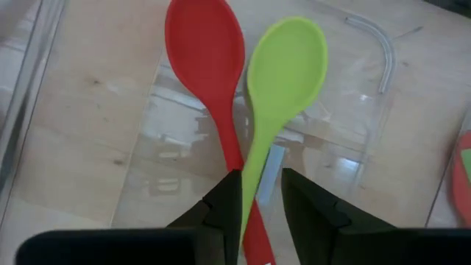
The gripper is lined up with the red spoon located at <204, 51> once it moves 2.7 centimeters left and 5.4 centimeters up.
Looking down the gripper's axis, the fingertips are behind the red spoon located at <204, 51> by 3.3 centimeters.
